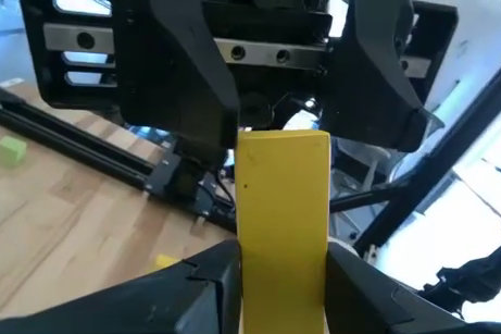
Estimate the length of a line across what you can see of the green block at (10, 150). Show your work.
Physical size ≈ 4.4 cm
Endpoints: (5, 166), (15, 139)
Size in the image = √((15 − 5)² + (166 − 139)²) = 29 px
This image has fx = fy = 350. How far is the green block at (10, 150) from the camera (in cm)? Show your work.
Distance from the camera = focal length × physical size / size in the image = 350 × 4.4 / 29 = 53.1 cm
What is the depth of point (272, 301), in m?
0.105
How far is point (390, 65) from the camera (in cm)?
12.0
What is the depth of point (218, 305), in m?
0.069
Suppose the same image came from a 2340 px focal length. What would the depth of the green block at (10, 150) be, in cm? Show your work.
Distance from the camera = focal length × physical size / size in the image = 2340 × 4.4 / 29 = 355.0 cm
